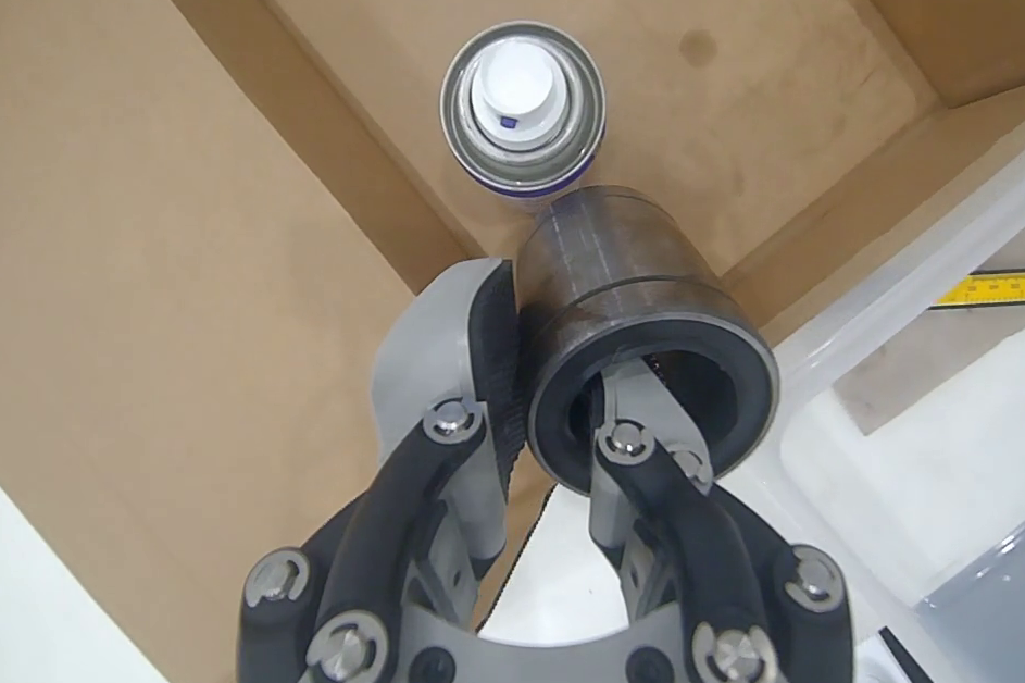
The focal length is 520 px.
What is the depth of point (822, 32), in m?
0.213
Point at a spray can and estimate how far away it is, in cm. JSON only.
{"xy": [523, 112], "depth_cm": 11.5}
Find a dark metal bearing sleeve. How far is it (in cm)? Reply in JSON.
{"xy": [610, 280], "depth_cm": 12.1}
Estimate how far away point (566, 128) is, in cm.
12.7
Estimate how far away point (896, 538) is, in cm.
23.8
